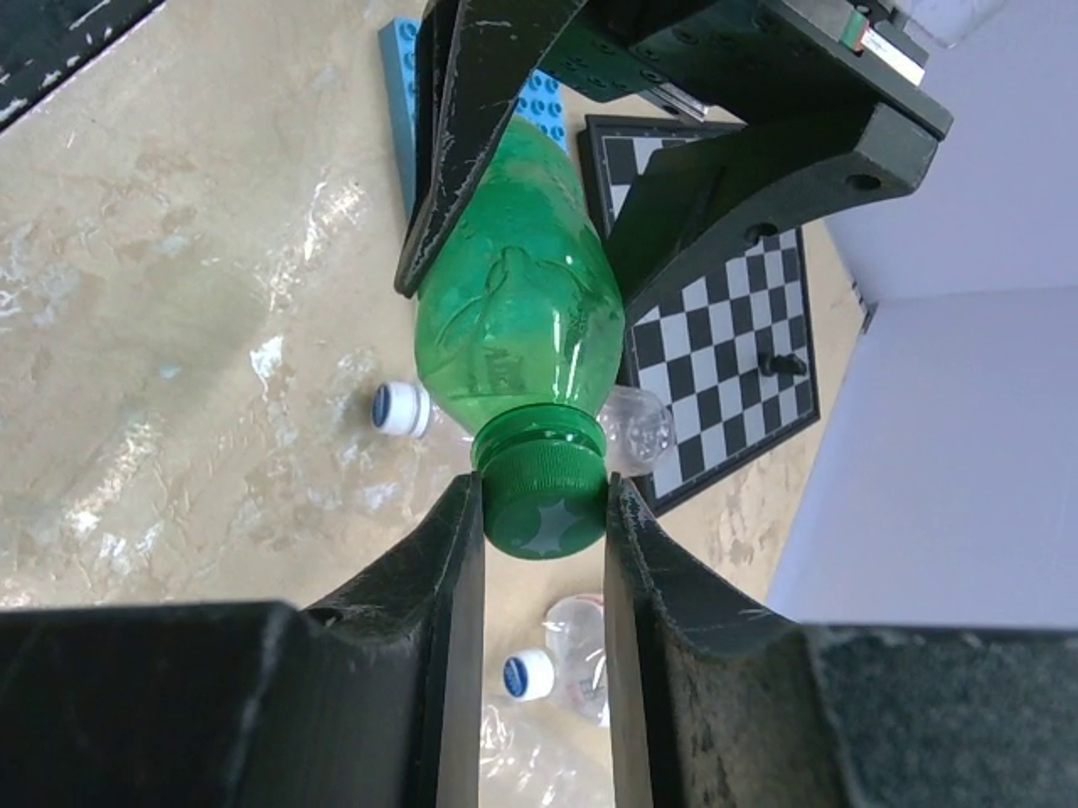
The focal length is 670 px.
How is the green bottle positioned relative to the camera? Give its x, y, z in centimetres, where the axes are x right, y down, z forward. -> (-0.7, -2.5, 16.7)
